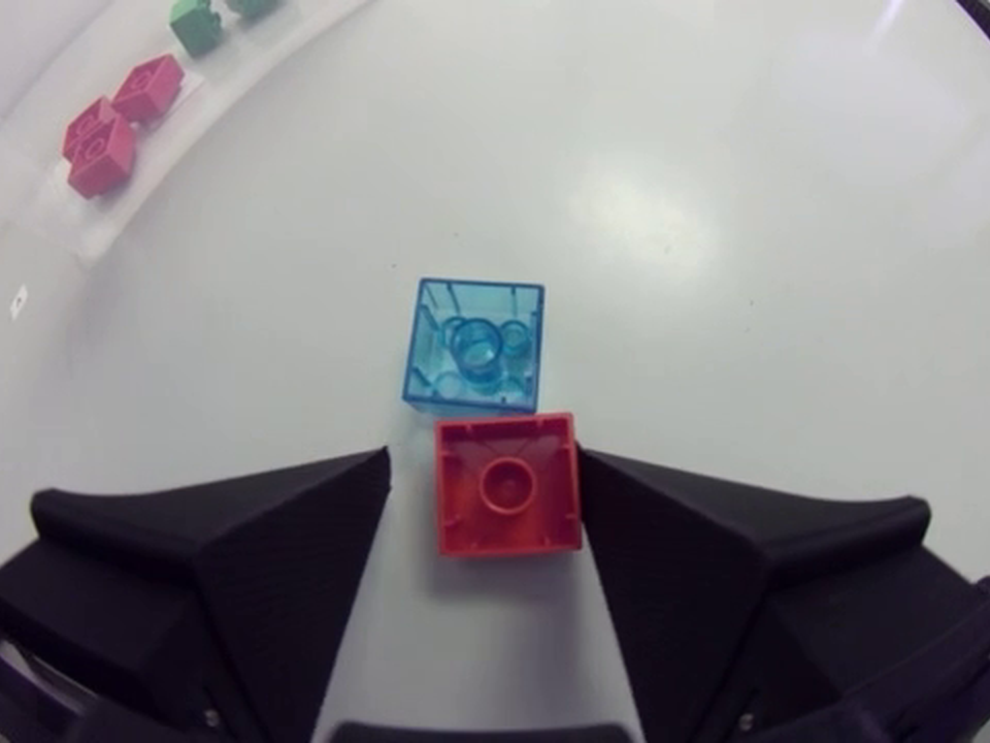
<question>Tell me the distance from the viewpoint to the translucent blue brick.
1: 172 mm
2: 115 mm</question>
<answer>2</answer>
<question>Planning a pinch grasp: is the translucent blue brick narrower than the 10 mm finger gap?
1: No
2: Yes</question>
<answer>1</answer>
